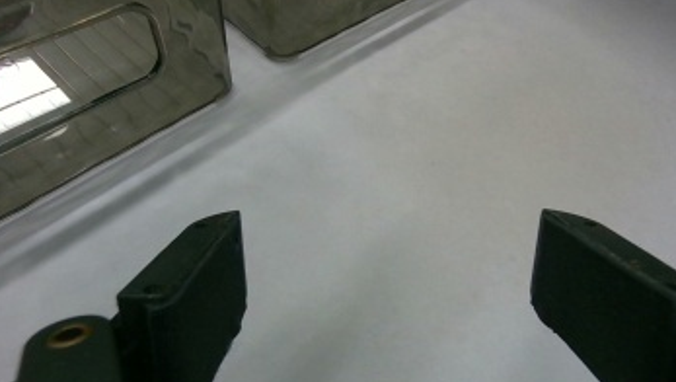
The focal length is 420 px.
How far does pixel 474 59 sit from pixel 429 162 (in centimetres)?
8.9

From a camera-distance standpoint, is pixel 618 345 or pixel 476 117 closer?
pixel 618 345

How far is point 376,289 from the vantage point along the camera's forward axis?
0.16m

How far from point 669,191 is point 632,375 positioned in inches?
7.07

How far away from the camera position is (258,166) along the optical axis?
0.19 metres

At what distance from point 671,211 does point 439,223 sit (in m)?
0.12

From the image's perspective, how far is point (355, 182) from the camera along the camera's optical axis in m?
0.19

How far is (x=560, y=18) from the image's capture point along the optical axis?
0.933ft

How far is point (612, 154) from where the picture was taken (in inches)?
8.42

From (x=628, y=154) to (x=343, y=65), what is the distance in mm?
158

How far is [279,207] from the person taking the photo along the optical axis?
0.18 metres

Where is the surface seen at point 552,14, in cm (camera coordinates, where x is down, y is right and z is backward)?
(-12.1, 14.7, -28.6)

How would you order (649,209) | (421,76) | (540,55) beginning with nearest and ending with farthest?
(649,209)
(421,76)
(540,55)

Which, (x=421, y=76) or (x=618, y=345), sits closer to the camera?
(x=618, y=345)

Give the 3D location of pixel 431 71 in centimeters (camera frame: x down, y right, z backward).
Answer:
(-6.7, 5.3, -23.8)

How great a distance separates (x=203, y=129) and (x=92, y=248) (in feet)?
0.23

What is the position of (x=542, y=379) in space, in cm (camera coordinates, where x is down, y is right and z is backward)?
(6.8, 7.3, -14.5)

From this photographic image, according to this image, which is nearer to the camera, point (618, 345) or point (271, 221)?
point (618, 345)

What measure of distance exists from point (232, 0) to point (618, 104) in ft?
0.73

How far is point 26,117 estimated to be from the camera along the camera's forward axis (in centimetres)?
18.7

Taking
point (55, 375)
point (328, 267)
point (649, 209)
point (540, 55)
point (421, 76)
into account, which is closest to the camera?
point (55, 375)

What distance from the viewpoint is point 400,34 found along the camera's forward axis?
255 mm

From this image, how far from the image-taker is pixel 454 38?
0.26m
